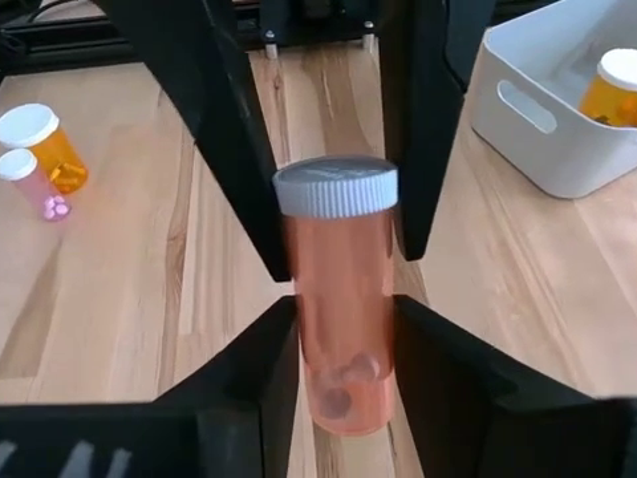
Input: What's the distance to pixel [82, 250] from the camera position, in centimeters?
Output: Its depth is about 33.6 centimeters.
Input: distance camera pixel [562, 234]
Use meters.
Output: Pixel [562, 234] sits about 0.328 meters away.
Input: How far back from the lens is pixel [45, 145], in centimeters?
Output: 32.7 centimeters, roughly.
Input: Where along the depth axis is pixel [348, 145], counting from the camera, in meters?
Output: About 0.390 meters.
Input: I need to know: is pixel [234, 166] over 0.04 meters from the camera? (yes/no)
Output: Yes.
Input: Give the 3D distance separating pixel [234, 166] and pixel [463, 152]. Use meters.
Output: Looks like 0.334 meters.
